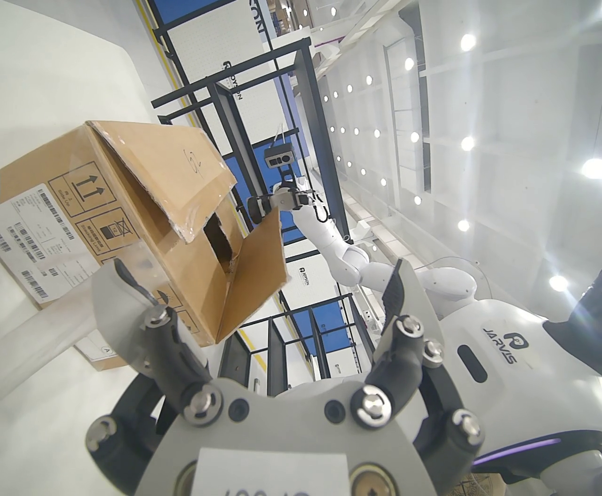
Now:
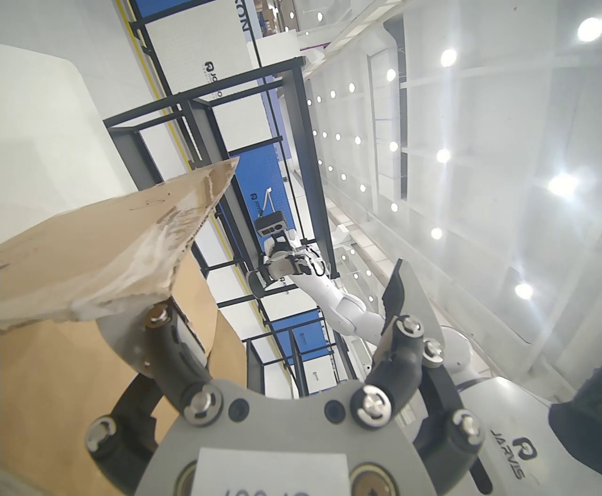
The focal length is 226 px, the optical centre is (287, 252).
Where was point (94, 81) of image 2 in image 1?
hidden
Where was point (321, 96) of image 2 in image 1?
[338, 91]
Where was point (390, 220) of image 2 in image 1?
[414, 214]
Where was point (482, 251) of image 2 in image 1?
[512, 241]
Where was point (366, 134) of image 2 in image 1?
[385, 126]
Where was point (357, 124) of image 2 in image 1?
[376, 116]
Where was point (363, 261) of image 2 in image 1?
[385, 257]
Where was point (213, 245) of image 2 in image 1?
hidden
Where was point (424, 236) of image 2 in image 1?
[450, 228]
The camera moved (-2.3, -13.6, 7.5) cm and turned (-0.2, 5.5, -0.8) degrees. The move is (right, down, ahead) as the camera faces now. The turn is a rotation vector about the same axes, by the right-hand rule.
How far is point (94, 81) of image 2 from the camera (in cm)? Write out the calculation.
Same point in image 1: hidden, so can't triangulate
Depth ≈ 137.1 cm
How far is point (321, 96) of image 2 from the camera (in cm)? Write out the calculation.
Same point in image 1: (338, 91)
Lens distortion: small
Without the rotation = (338, 91) rotated by (0.2, -5.5, 0.8) degrees = (318, 93)
Parallax in x = 318 - 321 = -3 px, too small to triangulate
Depth ≈ 589.8 cm
